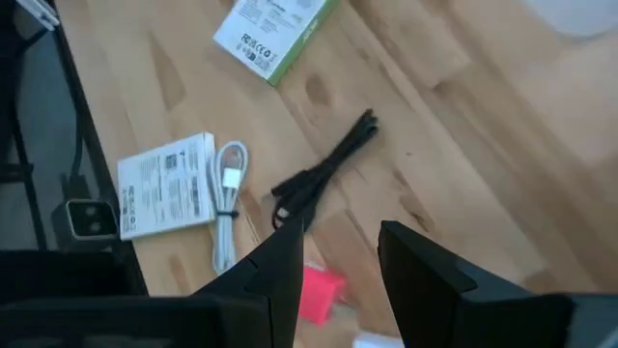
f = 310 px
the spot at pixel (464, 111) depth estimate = 227mm
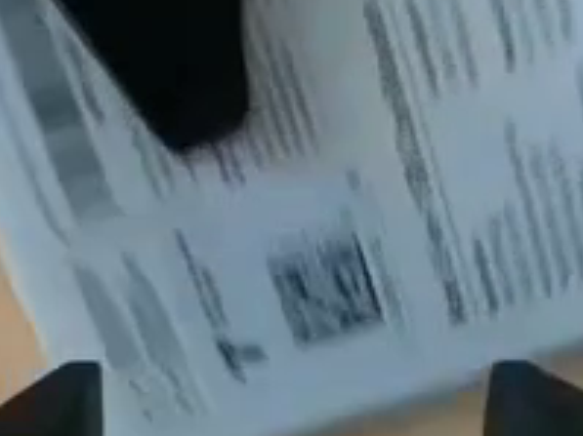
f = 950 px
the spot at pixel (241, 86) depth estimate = 104mm
